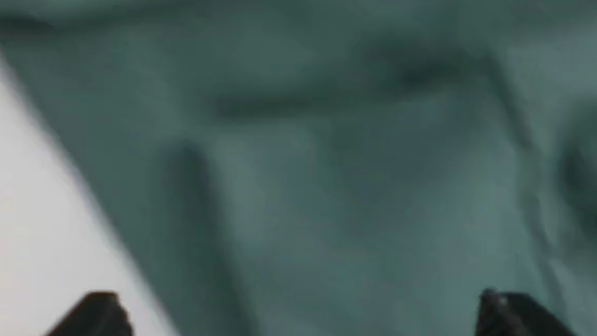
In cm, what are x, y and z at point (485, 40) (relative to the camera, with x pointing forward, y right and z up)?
(15.2, 3.0, 2.1)

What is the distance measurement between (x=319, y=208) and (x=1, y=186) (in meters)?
0.06

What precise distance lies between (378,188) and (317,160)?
0.01 metres

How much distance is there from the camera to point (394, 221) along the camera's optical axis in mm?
166

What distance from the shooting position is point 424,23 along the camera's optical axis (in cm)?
15.2

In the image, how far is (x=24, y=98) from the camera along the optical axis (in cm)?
17.1

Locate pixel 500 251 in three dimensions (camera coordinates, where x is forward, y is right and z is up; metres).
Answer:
(0.164, 0.035, -0.014)

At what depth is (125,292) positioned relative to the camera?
185mm

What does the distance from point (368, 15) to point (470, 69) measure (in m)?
0.02

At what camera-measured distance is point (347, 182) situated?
16.5 cm

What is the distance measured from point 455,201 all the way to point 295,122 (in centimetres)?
3.1

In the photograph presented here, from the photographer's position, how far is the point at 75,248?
183 millimetres

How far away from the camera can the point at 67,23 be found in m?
0.16

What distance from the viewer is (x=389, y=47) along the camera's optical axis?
0.509ft

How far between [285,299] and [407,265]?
25mm

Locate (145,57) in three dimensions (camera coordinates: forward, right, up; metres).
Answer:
(0.163, -0.027, 0.019)

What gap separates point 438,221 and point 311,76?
0.03 m

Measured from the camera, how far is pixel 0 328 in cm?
19.3
